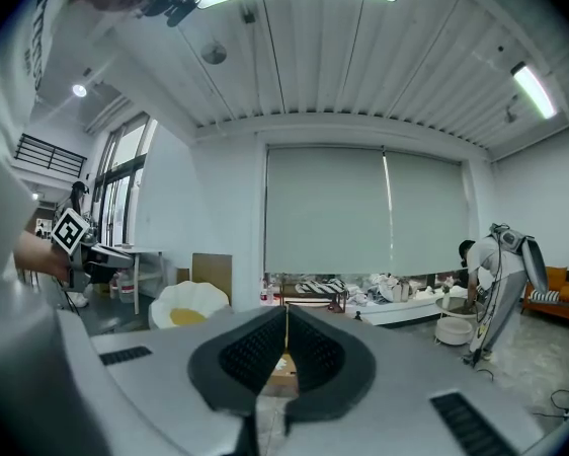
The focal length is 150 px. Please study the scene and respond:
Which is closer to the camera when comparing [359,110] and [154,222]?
[359,110]

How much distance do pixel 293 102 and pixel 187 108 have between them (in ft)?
4.69

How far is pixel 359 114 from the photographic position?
5.651 ft

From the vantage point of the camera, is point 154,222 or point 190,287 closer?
point 190,287

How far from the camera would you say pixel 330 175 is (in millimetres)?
2006

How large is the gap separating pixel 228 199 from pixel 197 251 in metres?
0.84

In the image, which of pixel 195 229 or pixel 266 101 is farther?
pixel 195 229

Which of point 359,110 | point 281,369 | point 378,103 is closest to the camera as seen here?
point 281,369

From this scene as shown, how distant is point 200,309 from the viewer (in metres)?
1.58

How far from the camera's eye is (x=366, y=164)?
1.96 m

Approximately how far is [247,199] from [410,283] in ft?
8.04

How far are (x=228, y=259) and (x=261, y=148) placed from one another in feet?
5.15

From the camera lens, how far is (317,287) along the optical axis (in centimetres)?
143.0

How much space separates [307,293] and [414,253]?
1.68m

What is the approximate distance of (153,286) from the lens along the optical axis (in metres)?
1.70

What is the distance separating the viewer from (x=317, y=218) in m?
1.99

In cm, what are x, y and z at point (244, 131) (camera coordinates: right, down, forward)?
(-56.1, -135.1, 191.6)

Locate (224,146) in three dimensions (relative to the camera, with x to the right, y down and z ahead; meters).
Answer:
(-0.892, -1.206, 2.046)

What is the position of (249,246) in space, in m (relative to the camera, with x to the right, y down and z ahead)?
(-0.436, 0.232, 1.875)

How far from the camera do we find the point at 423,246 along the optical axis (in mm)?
1755

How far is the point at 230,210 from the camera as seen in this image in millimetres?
1950

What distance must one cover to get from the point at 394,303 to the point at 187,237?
9.633 feet

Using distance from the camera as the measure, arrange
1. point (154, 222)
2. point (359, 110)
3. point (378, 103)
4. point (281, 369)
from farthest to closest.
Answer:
point (154, 222), point (359, 110), point (378, 103), point (281, 369)
